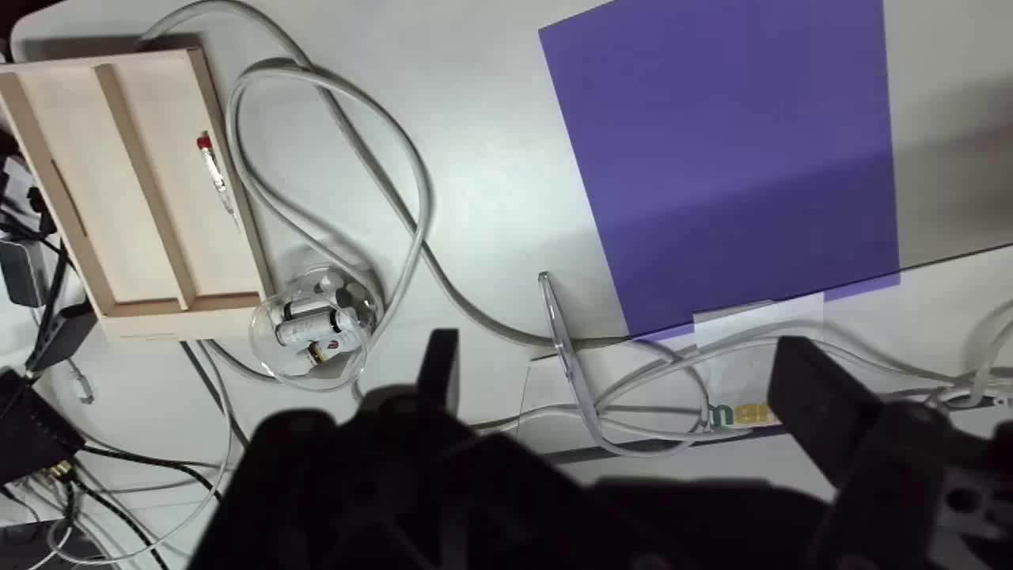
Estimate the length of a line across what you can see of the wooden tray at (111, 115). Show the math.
Real size: about 28.3 cm
Edge pixels: (95, 57), (179, 338)
Size in pixels = sqrt((179 - 95)^2 + (338 - 57)^2) = 293 px
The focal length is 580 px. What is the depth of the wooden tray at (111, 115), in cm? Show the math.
Distance = focal length * real size / size in pixels = 580 * 28.3 / 293 = 56.0 cm
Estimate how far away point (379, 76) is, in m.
0.510
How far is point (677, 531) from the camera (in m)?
0.084
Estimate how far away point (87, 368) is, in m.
0.701
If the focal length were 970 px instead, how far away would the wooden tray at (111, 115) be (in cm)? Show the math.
Distance = focal length * real size / size in pixels = 970 * 28.3 / 293 = 93.7 cm
